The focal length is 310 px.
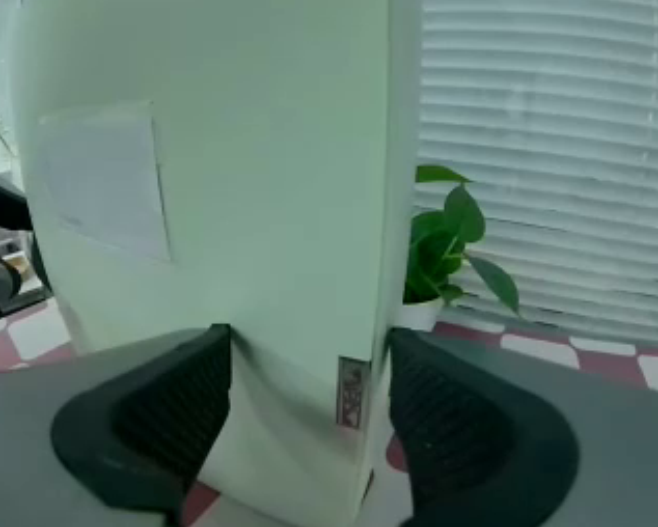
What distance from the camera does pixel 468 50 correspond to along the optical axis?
292 mm

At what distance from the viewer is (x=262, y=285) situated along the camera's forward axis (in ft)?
0.337

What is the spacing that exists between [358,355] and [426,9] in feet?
1.277

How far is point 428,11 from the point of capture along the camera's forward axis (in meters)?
0.286

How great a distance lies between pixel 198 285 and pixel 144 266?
1.11 inches

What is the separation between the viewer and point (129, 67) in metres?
0.082

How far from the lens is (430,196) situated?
0.352 metres

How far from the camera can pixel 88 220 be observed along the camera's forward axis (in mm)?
118

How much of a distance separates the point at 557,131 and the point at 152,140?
39.3cm

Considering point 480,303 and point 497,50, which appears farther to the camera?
point 480,303

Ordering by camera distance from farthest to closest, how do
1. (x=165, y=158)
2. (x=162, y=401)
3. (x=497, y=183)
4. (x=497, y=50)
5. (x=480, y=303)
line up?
(x=480, y=303)
(x=497, y=183)
(x=497, y=50)
(x=165, y=158)
(x=162, y=401)

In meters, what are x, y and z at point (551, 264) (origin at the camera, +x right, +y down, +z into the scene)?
(0.277, 0.015, 0.361)

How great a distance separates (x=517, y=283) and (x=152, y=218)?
1.398 feet

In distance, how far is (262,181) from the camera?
8.8 cm

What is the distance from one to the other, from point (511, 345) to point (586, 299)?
0.117 metres

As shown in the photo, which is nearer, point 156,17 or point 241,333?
point 156,17

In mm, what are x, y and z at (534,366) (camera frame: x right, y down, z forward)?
(50, 27, 73)

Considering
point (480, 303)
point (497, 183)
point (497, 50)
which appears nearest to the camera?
point (497, 50)

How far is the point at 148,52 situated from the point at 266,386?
12.8cm

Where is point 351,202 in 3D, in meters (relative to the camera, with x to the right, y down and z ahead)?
(0.006, -0.016, 0.082)

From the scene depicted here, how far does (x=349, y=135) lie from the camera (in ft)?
0.244

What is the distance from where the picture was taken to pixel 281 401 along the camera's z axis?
12.3 centimetres

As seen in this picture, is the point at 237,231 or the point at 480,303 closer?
the point at 237,231
